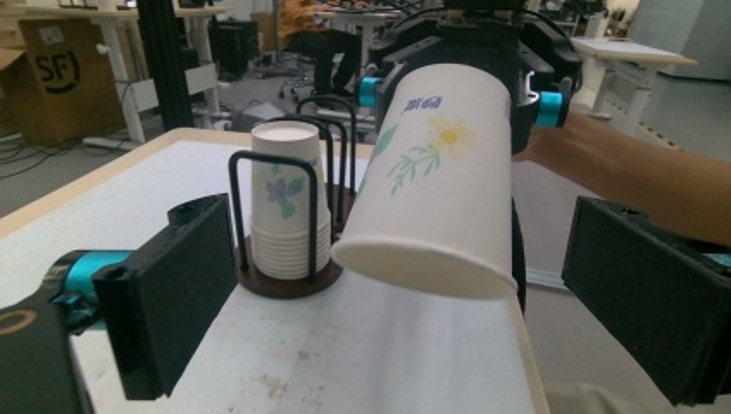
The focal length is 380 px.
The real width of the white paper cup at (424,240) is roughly 51 mm.
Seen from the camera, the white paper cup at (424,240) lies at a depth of 107 mm.
